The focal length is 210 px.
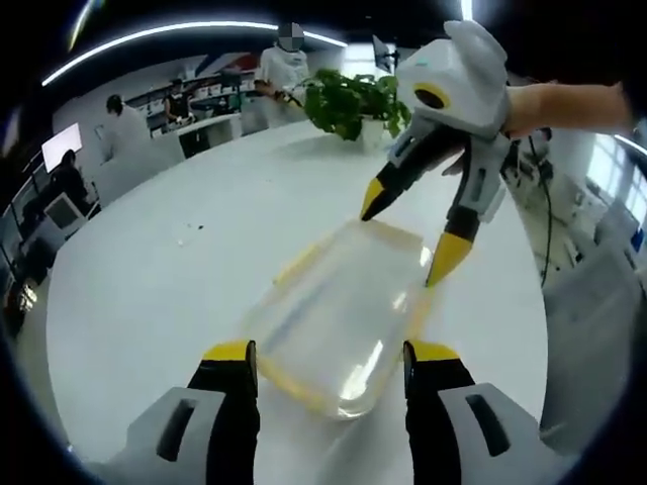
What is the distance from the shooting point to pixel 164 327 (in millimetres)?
185

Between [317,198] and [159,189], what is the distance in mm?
532

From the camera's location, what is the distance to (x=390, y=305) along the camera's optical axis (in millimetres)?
217

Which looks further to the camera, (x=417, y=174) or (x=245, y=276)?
(x=245, y=276)

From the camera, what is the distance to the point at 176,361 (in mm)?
157

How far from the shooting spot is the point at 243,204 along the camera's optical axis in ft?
1.294

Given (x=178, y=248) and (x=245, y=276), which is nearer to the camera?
(x=245, y=276)

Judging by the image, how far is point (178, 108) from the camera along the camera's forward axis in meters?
2.430

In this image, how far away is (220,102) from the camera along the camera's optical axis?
3.415 meters

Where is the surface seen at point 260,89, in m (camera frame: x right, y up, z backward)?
(-0.493, 1.078, -1.174)

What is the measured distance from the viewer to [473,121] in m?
0.100

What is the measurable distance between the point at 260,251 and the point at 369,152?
50.5 cm

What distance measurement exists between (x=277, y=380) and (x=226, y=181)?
486 mm

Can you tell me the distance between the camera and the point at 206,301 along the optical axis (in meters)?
0.222

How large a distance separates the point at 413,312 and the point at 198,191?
20.78 inches

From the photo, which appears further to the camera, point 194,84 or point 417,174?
point 194,84

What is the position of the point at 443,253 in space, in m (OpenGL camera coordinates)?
(0.084, -0.008, -0.144)
